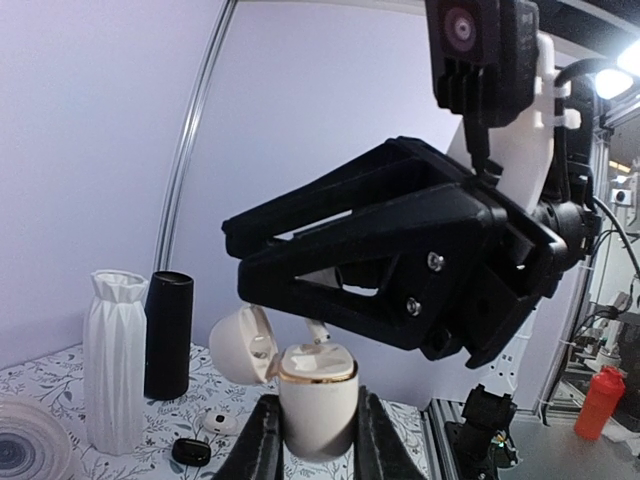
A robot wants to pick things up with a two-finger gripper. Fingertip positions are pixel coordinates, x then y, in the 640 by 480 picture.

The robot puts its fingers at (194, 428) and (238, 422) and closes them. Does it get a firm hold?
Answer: Yes

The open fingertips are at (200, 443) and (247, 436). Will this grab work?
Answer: No

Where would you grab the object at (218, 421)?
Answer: [[199, 420], [231, 430]]

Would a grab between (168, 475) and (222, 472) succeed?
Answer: No

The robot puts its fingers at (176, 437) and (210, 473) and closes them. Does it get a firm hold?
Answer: Yes

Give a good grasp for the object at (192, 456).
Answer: [[162, 449], [218, 460]]

